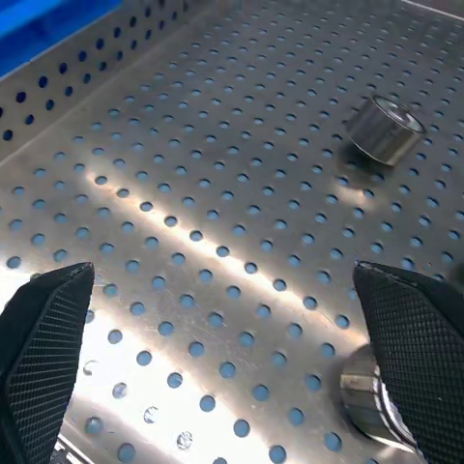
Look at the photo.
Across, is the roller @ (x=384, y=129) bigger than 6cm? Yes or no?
No.

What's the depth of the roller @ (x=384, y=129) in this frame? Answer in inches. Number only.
8.4

